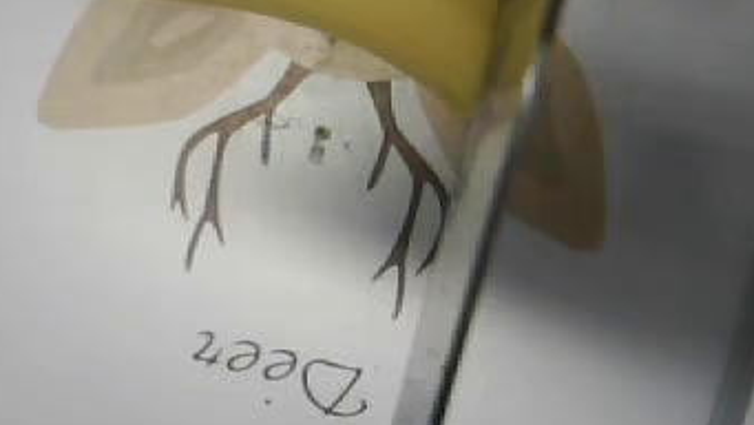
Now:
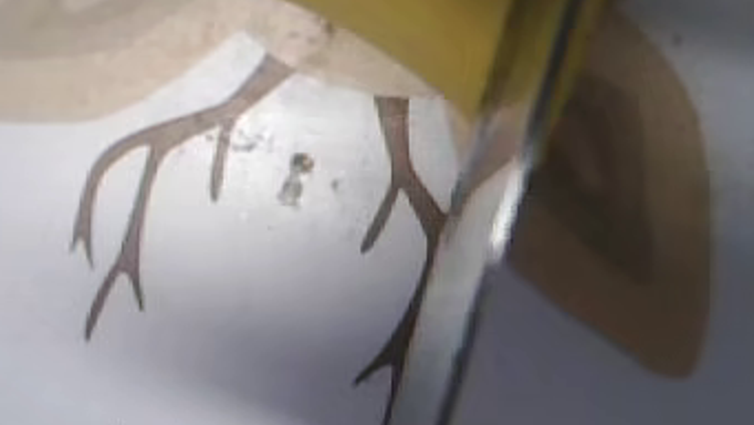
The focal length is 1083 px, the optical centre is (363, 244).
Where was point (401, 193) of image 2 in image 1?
[392, 147]
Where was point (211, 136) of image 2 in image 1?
[259, 121]
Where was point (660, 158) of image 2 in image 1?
[562, 103]
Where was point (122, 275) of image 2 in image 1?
[208, 223]
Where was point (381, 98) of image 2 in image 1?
[371, 83]
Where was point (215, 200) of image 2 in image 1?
[266, 164]
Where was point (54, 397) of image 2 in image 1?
[168, 312]
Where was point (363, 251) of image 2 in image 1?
[369, 189]
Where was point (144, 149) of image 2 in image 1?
[215, 135]
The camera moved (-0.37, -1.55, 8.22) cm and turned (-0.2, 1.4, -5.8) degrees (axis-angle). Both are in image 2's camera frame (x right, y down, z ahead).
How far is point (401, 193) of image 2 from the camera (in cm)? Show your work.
In image 1: (392, 147)
Lens distortion: small
Corrected for the turn = (392, 147) rotated by (0.2, -1.4, 5.8) degrees = (375, 145)
Disparity in y = 145 - 193 = -48 px
Pixels from centre = 145 - 244 = -99 px
Depth = (focal length * move down - pixels from centre * move ahead) / disparity = (1083 * (-1.55) - (-99) * 8.22) / (-48) = (-1678.65 - (-813.78)) / (-48) = -864.87 / (-48) = 18.0 cm
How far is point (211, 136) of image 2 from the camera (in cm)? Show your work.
In image 1: (259, 121)
Lens distortion: small
Corrected for the turn = (259, 121) rotated by (0.2, -1.4, 5.8) degrees = (245, 106)
Disparity in x = 245 - 211 = 34 px
Pixels from centre = 245 - 363 = -118 px
Depth = (focal length * move right - pixels from centre * move ahead) / disparity = (1083 * (-0.37) - (-118) * 8.22) / 34 = (-400.71 - (-969.96)) / 34 = 569.25 / 34 = 16.7 cm
